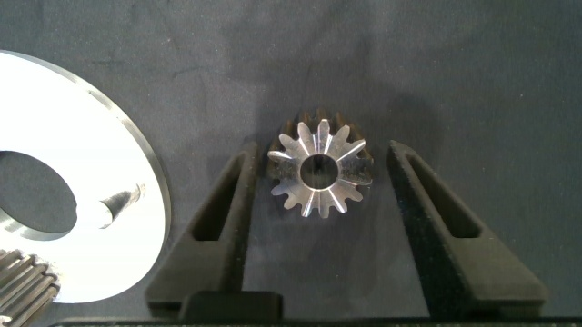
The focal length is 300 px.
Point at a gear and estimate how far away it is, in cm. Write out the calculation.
Position in the image: (320, 168)
Opposite edges: (275, 172), (370, 164)
Span in pixels = √((370 − 275)² + (172 − 164)²) = 95 px
True span ≈ 3.7 cm
Depth = focal length × true span / span in pixels = 300 × 3.7 / 95 = 11.7 cm
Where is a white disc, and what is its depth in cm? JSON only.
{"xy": [67, 127], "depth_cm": 12.9}
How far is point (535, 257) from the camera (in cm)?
15.4
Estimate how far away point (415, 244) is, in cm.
9.5
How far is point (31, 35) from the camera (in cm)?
12.3
